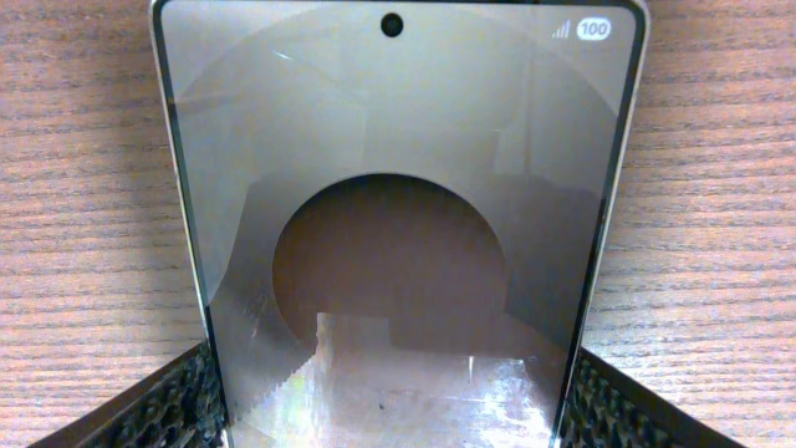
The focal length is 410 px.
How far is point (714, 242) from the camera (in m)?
0.083
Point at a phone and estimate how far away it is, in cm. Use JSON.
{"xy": [399, 130], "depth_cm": 6.6}
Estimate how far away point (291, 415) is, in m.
0.090
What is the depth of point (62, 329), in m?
0.093
